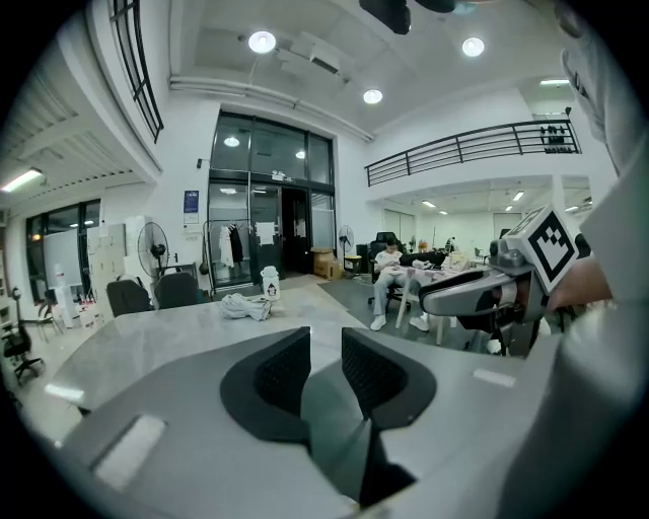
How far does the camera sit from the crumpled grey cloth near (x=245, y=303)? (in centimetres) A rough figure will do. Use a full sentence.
Along the camera's viewing axis, the crumpled grey cloth near (x=245, y=303) is 59 centimetres out.

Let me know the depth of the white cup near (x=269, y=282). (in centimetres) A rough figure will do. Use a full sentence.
The depth of the white cup near (x=269, y=282) is 76 centimetres.

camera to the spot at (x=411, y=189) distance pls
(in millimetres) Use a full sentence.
The camera is separated from the spot at (x=411, y=189) by 3871 millimetres.

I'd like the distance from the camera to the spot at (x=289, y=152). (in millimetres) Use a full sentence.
The spot at (x=289, y=152) is at a depth of 3802 millimetres.

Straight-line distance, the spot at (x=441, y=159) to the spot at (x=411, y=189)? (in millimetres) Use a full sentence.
The spot at (x=441, y=159) and the spot at (x=411, y=189) are 1167 millimetres apart.

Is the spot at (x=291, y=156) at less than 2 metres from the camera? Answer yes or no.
no

